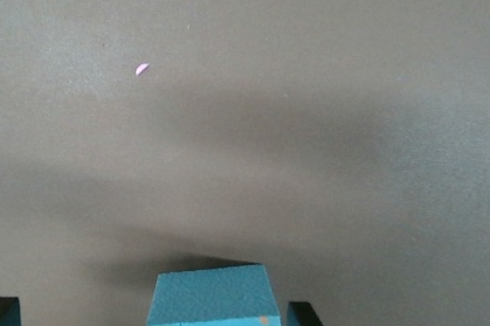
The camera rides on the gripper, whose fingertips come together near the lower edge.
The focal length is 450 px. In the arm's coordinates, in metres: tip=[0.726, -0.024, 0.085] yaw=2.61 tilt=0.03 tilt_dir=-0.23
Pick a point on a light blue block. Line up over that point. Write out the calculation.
Light blue block: pixel (214, 318)
Going straight down, the gripper lands at: (169, 249)
Error right in the picture ≈ 0.023 m
Error up in the picture ≈ -0.015 m
Picture right, in the arm's axes = (cos(yaw), sin(yaw)) = (cos(2.61), sin(2.61)) = (-0.862, 0.507)
Picture up, in the arm's axes = (-sin(yaw), cos(yaw)) = (-0.507, -0.862)
Move = error right × picture right + error up × picture up = 0.023 × (-0.862, 0.507) + (-0.015) × (-0.507, -0.862) = (-0.012, 0.025) m
Target = tip + move = (0.726, -0.024) + (-0.012, 0.025) = (0.714, 0.001) m
Distance to move = √((-0.012)² + 0.025²) = 0.028 m
Lined up already (within 0.02 m)? 0.028 ≥ 0.02, so no
